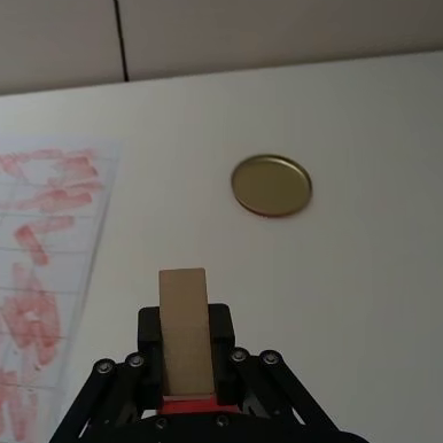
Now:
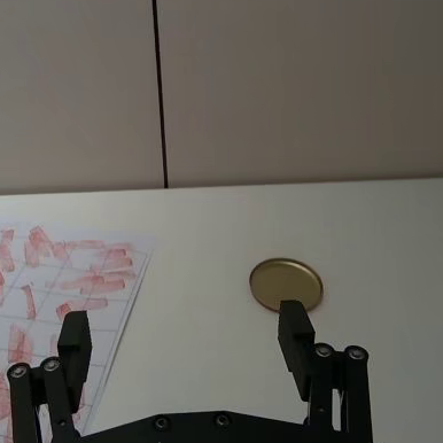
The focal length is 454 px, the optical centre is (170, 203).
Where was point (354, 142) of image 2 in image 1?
[339, 15]
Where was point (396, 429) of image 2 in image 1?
[394, 330]
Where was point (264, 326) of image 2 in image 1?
[251, 232]
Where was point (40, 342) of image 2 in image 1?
[2, 272]
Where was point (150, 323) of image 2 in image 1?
[124, 239]
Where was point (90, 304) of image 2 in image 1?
[53, 224]
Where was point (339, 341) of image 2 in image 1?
[330, 242]
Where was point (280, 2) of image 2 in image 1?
out of view
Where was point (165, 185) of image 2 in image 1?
[126, 78]
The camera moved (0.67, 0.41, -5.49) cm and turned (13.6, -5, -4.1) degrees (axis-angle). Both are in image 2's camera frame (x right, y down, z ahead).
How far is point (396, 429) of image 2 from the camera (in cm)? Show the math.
Match in image 1: (394, 330)
Lens distortion: small
With the camera's turn undone = (394, 330) rotated by (-13.6, 5, 4.1) degrees = (459, 489)
Disparity in x = 459 - 396 = 63 px
Pixels from centre = 459 - 170 = 289 px
Depth = (focal length * move right - pixels from centre * move ahead) / disparity = (454 * 0.67 - 289 * (-5.49)) / 63 = (304.18 - (-1586.61)) / 63 = 1890.79 / 63 = 30.0 cm
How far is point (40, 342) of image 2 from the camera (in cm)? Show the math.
Match in image 1: (2, 272)
Lens distortion: small
With the camera's turn undone = (2, 272) rotated by (-13.6, 5, 4.1) degrees = (28, 373)
Disparity in y = 373 - 342 = 31 px
Pixels from centre = 373 - 203 = 170 px
Depth = (focal length * move down - pixels from centre * move ahead) / disparity = (454 * 0.41 - 170 * (-5.49)) / 31 = (186.14 - (-933.3)) / 31 = 1119.44 / 31 = 36.1 cm
